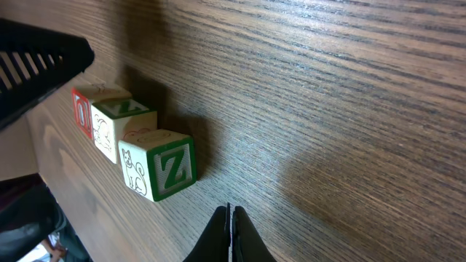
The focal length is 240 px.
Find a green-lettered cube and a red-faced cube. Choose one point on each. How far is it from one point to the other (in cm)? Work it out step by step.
Green-lettered cube: pixel (156, 151), depth ≈ 11.8 cm
Red-faced cube: pixel (89, 94), depth ≈ 15.6 cm
Gap in the image plane ≈ 6.6 cm
Depth gap = 15.6 − 11.8 = 3.8 cm
Straight-line distance = √(gap in the image plane² + depth gap²) = √(6.6² + 3.8²) = 7.6 cm
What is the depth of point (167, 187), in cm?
12.6
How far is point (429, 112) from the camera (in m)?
0.064
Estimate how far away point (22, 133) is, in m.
0.487
